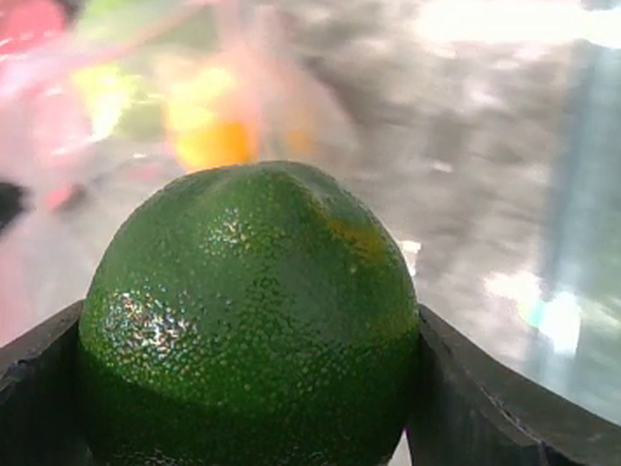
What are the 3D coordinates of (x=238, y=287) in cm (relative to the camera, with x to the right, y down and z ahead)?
(-1.1, 0.8, 10.4)

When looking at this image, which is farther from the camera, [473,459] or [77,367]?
[77,367]

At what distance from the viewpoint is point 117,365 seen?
109 mm

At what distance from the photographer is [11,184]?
247mm

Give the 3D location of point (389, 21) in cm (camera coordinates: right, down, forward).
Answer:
(4.0, -10.8, 35.2)

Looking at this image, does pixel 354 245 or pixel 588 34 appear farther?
pixel 588 34

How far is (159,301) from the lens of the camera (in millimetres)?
106

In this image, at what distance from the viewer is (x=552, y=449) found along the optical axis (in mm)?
72

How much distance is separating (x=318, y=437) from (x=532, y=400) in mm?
33

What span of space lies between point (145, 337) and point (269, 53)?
29.6 cm

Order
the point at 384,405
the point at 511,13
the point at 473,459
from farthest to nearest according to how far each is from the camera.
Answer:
1. the point at 511,13
2. the point at 384,405
3. the point at 473,459

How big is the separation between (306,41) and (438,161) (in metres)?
0.108

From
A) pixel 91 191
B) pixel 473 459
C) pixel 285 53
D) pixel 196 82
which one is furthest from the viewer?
pixel 91 191

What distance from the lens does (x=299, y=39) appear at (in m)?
0.391

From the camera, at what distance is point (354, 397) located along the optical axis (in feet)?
0.355

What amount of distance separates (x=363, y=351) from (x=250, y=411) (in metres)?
0.020

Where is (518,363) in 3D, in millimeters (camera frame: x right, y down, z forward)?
(98, 62, 329)

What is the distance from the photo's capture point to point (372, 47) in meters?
0.361

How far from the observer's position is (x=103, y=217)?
21.54 inches

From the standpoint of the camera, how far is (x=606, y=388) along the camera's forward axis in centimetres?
30.4

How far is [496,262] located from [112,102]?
231 millimetres

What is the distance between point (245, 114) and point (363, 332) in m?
0.258

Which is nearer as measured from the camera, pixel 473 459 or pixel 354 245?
pixel 473 459
